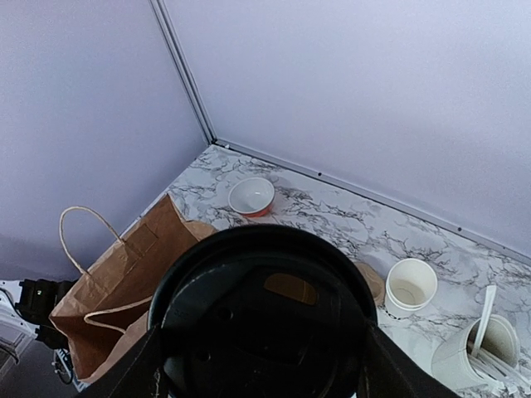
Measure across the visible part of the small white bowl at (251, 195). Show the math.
Real span: about 11.4 cm
Opposite edges: (228, 197), (273, 197)
Span in pixels = 273 - 228 = 45 px
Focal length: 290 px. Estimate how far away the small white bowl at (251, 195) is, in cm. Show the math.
Distance from the camera = focal length * real span / span in pixels = 290 * 11.4 / 45 = 73.5 cm
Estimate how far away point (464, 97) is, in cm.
38.9
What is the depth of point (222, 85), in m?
0.793
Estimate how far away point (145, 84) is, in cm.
75.8
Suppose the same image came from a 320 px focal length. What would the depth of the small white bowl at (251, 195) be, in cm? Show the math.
Distance from the camera = focal length * real span / span in pixels = 320 * 11.4 / 45 = 81.1 cm
